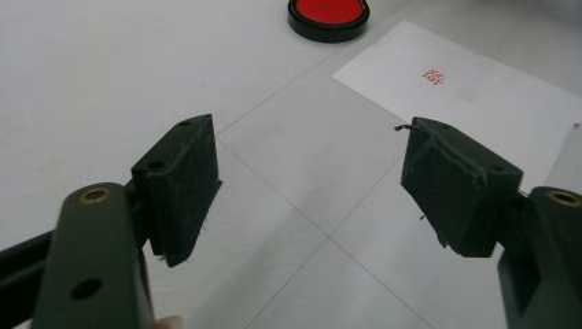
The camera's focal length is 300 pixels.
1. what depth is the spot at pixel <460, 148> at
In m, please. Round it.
0.08
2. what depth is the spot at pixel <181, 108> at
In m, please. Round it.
0.20
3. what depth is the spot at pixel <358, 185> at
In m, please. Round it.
0.17
